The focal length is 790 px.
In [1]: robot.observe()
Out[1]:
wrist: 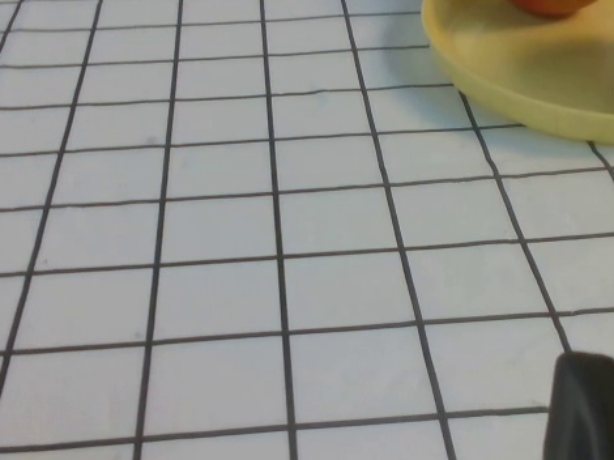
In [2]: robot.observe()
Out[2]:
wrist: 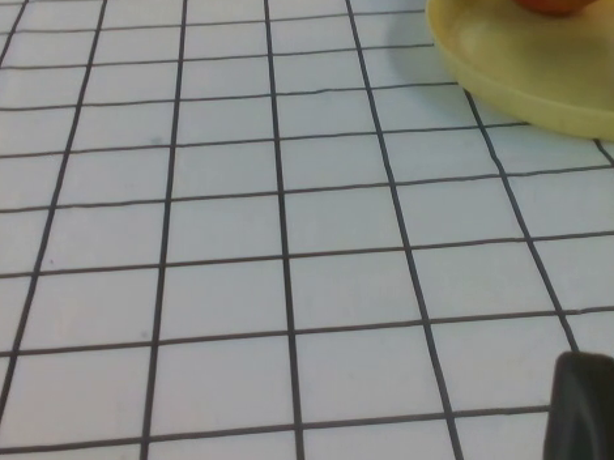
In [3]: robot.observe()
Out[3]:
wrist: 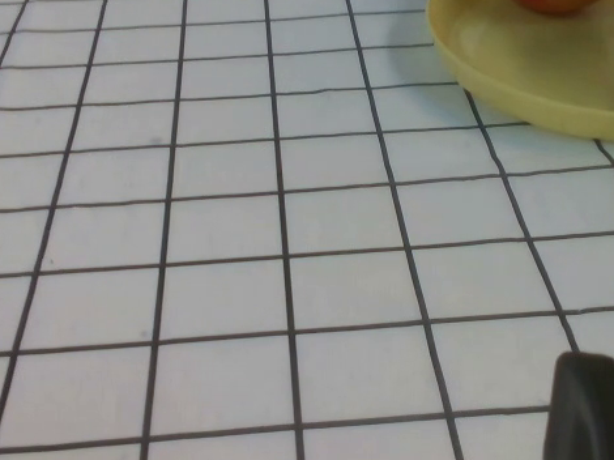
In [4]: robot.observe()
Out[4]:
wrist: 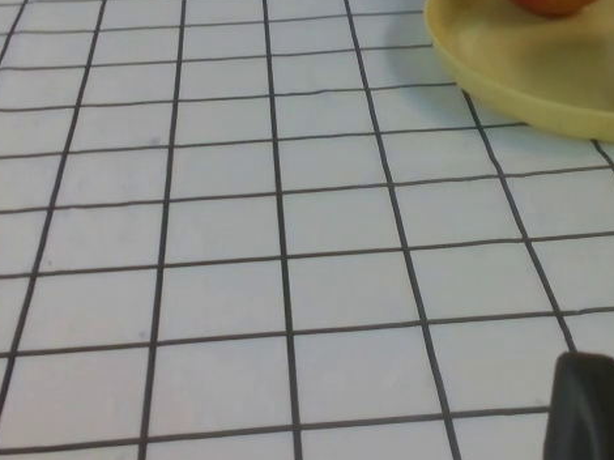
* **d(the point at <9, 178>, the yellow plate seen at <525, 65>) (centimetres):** 26.3
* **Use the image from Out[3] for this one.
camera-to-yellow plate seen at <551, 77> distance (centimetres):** 40.5
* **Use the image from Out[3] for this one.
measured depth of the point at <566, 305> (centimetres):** 29.3
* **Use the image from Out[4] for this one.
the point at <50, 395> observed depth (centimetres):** 27.2
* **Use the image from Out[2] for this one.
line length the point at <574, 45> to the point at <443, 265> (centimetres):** 18.4
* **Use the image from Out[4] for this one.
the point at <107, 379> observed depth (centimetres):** 27.5
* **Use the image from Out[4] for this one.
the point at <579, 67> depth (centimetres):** 41.1
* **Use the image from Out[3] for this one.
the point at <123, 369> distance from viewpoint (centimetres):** 27.8
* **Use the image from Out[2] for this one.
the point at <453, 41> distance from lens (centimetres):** 42.7
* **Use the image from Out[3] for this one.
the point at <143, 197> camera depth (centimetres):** 34.9
